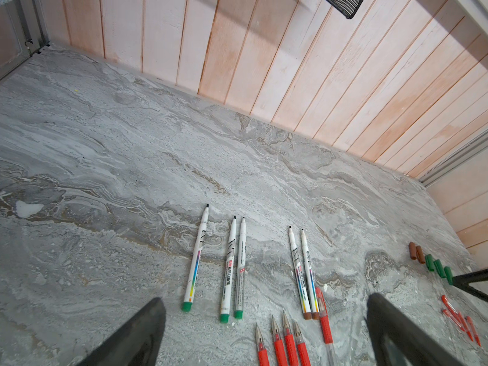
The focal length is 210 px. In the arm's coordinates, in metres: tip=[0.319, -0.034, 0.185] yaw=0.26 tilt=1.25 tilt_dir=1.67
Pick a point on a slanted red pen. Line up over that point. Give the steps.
Slanted red pen: at (290, 346)
Where the gripper would land: (196, 350)
Gap right in the picture ≈ 0.109 m
Gap up in the picture ≈ 0.007 m
Picture right, in the arm's axes = (cos(yaw), sin(yaw)) = (cos(0.26), sin(0.26)) = (0.966, 0.257)
Picture up, in the arm's axes = (-sin(yaw), cos(yaw)) = (-0.257, 0.966)
Move = gap right × picture right + gap up × picture up = 0.109 × (0.966, 0.257) + 0.007 × (-0.257, 0.966) = (0.103, 0.035) m
Goal = tip + move = (0.319, -0.034) + (0.103, 0.035) = (0.422, 0.001) m
Distance to move = √(0.103² + 0.035²) = 0.109 m
Lined up before moving (within 0.02 m)? 0.109 ≥ 0.02, so no
